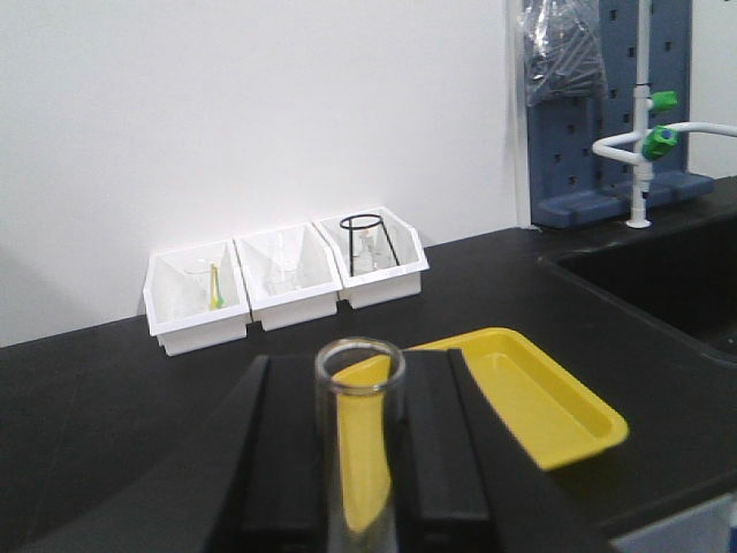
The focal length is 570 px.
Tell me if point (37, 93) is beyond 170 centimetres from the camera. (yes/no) no
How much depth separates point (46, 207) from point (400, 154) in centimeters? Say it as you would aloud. sixteen centimetres
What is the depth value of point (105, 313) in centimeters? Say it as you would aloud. one hundred twelve centimetres
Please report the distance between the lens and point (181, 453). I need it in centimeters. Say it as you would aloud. nine centimetres
